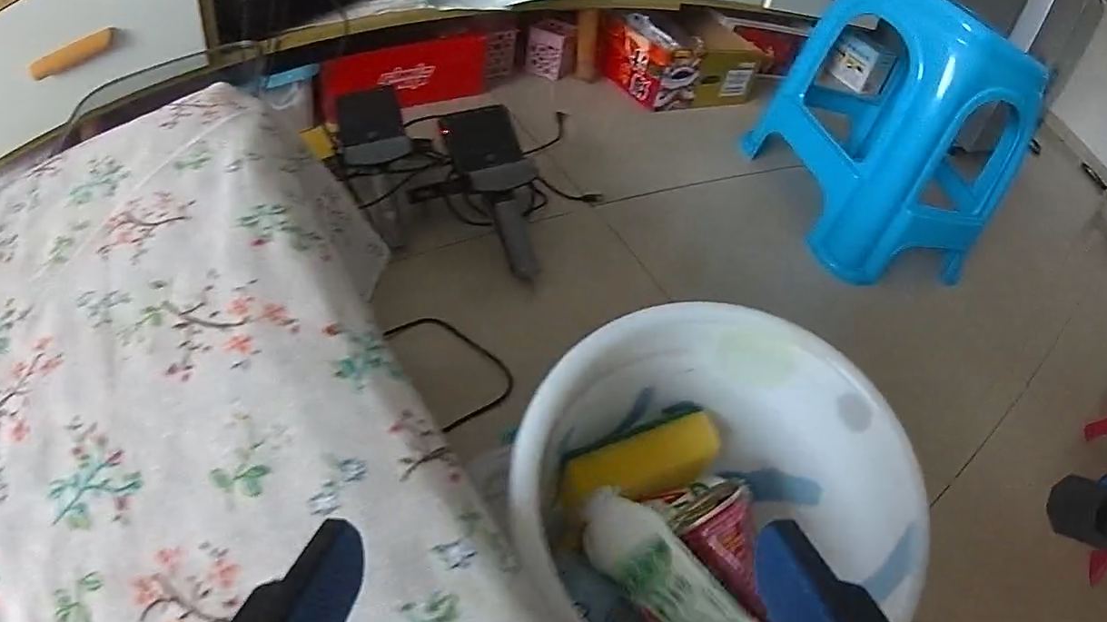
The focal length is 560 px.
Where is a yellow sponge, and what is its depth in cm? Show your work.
Location: (641, 459)
Edge pixels: (625, 432), (652, 498)
Apparent size = √((652 - 625)² + (498 - 432)²) = 71 px
Actual size ≈ 3.9 cm
Distance from the camera = focal length · actual size / apparent size = 560 · 3.9 / 71 = 30.8 cm
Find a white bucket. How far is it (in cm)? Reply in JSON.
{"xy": [842, 391], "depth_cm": 25.0}
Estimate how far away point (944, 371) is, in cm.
71.1
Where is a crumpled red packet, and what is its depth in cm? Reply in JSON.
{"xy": [723, 537], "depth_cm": 25.4}
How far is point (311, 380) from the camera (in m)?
0.192
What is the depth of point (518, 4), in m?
0.689
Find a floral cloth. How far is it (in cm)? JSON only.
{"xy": [123, 354], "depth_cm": 18.3}
